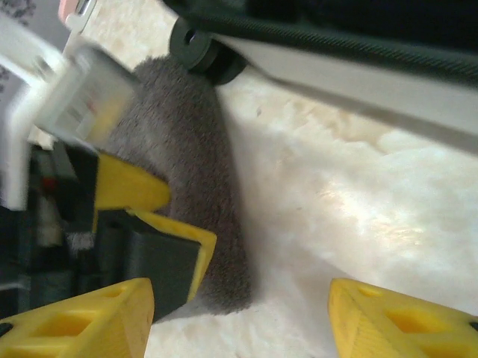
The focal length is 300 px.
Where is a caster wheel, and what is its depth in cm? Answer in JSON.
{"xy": [203, 55], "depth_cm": 23.2}
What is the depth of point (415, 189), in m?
0.17
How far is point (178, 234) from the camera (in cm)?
14.7
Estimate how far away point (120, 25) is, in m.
0.40
